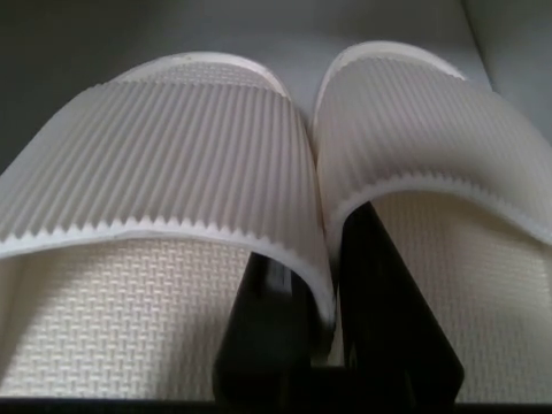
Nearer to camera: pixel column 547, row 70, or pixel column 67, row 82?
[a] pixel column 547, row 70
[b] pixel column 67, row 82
a
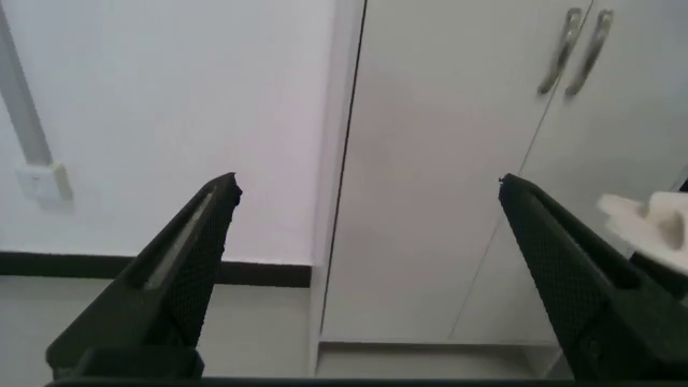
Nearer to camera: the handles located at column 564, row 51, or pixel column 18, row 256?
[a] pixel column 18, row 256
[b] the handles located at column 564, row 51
b
